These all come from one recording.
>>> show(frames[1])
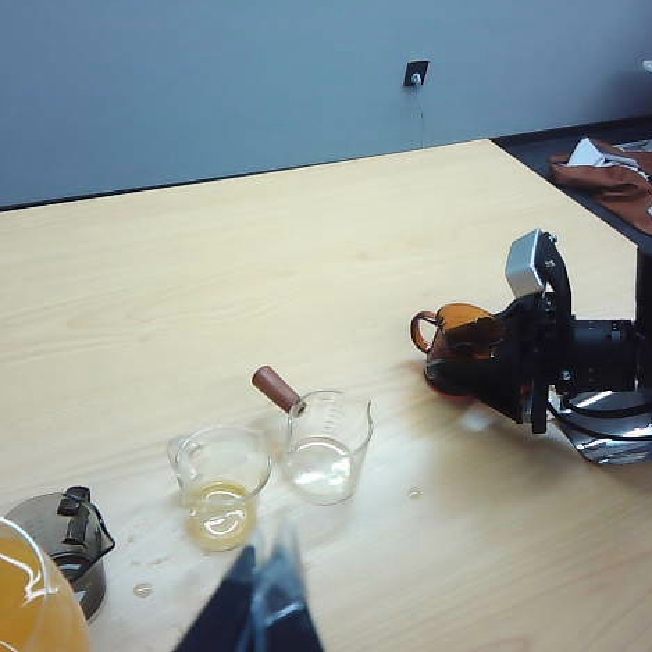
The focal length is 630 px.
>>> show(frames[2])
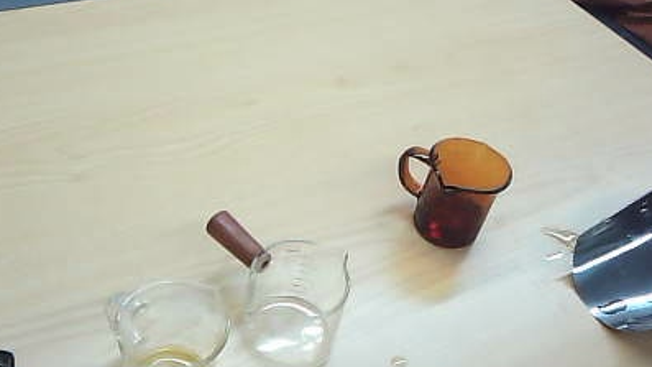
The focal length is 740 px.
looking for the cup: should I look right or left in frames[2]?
right
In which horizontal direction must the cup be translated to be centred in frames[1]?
right
